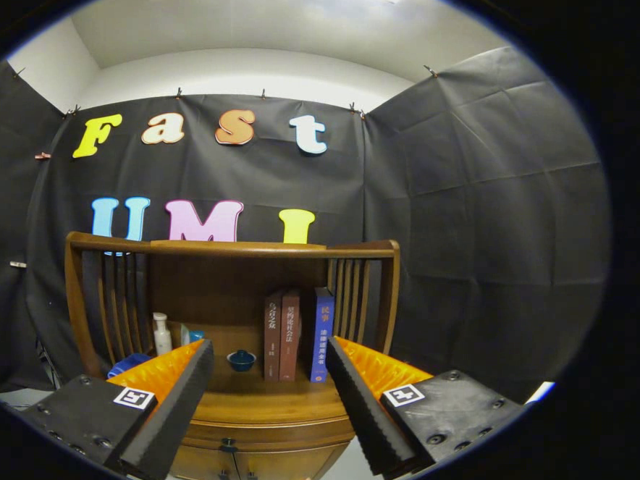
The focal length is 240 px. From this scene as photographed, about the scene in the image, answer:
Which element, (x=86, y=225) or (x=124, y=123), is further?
(x=124, y=123)

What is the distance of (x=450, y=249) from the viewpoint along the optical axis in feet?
2.618

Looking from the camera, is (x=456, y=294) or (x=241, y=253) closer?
(x=241, y=253)

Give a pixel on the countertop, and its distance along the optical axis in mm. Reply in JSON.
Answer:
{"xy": [266, 404], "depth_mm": 376}

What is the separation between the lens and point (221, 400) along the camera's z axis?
36.2cm

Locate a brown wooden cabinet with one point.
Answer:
(266, 436)

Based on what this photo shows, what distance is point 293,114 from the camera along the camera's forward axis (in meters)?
1.135

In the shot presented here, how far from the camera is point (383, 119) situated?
1.170 meters

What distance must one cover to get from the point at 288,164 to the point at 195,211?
504 mm

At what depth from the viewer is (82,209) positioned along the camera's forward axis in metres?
0.679

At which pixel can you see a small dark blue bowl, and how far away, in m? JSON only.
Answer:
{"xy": [241, 360], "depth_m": 0.502}

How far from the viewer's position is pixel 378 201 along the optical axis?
1.160m

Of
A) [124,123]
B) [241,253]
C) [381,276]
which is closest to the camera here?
[241,253]

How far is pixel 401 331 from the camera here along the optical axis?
915mm

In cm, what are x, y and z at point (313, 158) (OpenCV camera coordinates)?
(-2.0, -46.9, 112.8)

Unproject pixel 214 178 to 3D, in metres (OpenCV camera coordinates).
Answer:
(-0.458, -0.320, 0.949)

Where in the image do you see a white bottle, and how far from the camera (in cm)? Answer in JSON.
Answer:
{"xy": [162, 334], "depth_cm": 44.1}

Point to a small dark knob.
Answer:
(228, 446)

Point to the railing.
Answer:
(237,246)

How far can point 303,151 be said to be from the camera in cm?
111.6

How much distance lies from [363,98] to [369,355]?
1.767m

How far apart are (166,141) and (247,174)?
473mm

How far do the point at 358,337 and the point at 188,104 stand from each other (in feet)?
4.613
